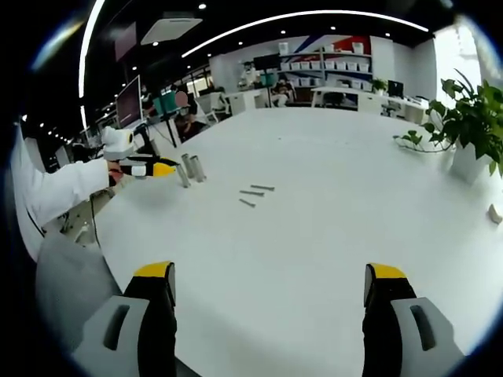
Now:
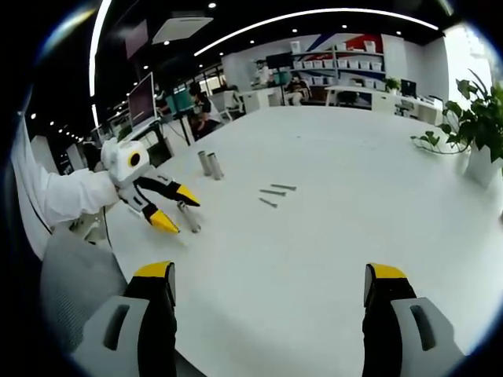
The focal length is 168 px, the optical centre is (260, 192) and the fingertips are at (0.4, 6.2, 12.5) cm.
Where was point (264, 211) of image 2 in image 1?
[245, 212]
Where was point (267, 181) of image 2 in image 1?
[248, 182]
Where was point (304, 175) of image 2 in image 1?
[287, 176]
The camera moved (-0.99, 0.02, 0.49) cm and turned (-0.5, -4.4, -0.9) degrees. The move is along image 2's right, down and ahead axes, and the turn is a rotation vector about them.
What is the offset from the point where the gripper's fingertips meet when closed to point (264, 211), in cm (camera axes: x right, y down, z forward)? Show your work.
In image 1: (245, 212)
Lens distortion: small
Corrected for the turn = (245, 212) rotated by (0.5, 4.4, 0.9) degrees = (258, 210)
Shift in x = 258 − 264 = -6 px, too small to triangulate
Depth by eye ≈ 28.1 cm
Right of the camera = (x − centre x) × depth ÷ focal length = (264 − 260) × 28.1 ÷ 168 = 0.7 cm
Down from the camera = (y − centre y) × depth ÷ focal length = (211 − 192) × 28.1 ÷ 168 = 3.2 cm
Offset = (right, down, depth) − fingertips = (0.7, 3.2, 28.1) − (0.4, 6.2, 12.5) = (0.3, -3.0, 15.6) cm
Would closing now pinch that exact spot? no
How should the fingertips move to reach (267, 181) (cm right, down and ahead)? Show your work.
In image 1: (248, 182)
Lens distortion: small
Corrected for the turn = (248, 182) rotated by (0.5, 4.4, 0.9) degrees = (261, 180)
Shift in x = 261 − 267 = -6 px, too small to triangulate
Depth by eye ≈ 35.0 cm
Right of the camera ≈ 1.4 cm
Down from the camera ≈ -2.5 cm
Offset = (right, down, depth) − fingertips = (1.4, -2.5, 35.0) − (0.4, 6.2, 12.5) = (1.0, -8.7, 22.5) cm
Would closing now pinch that exact spot? no
